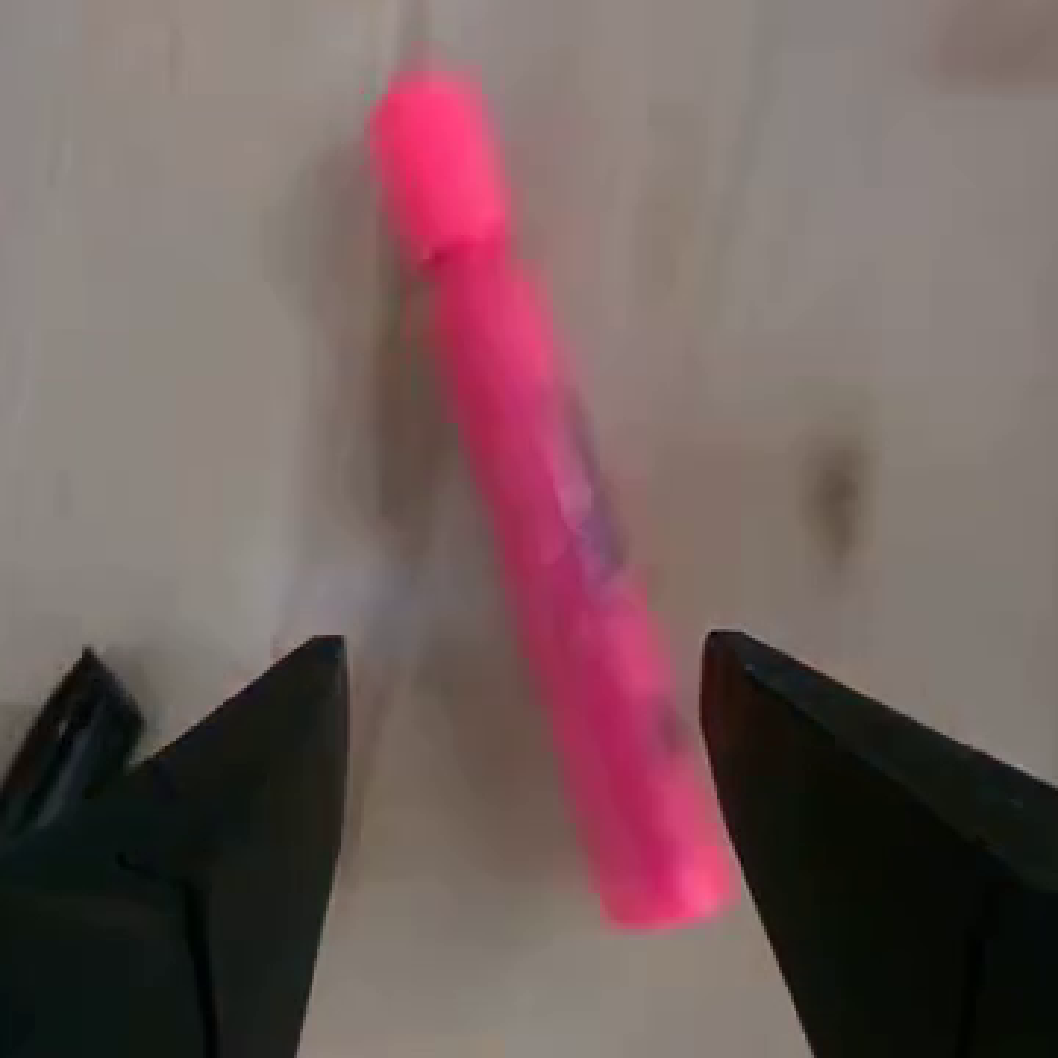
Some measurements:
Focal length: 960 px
Prompt: I'm curious how wide the pink marker is. [inches]
Response: 0.7 in

Prompt: Let me know the length of the pink marker. [inches]
Response: 5.0 in

Prompt: How far into the scene is the pink marker, counting from the camera (inches)?
Response: 5.2 in

